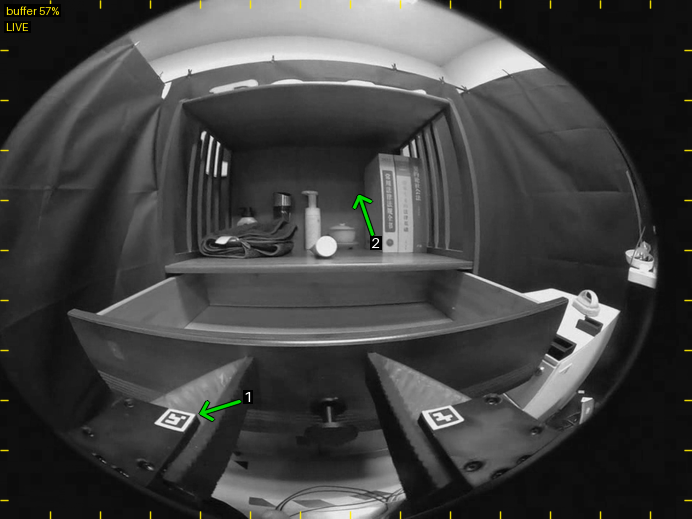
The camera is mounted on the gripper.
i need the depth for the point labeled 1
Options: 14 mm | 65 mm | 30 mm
65 mm
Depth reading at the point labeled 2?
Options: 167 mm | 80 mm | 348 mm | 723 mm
723 mm
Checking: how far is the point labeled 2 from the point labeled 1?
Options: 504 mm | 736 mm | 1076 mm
736 mm
